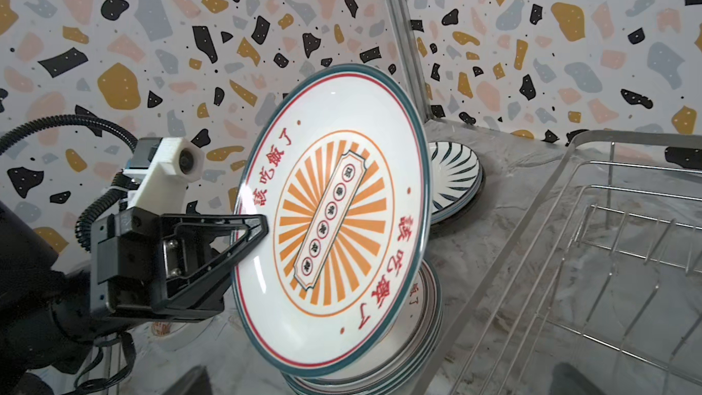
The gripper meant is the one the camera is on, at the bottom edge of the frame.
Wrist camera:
Euclidean distance, fingertips → the dish rack at [695, 283]?
Answer: Roughly 395 mm.
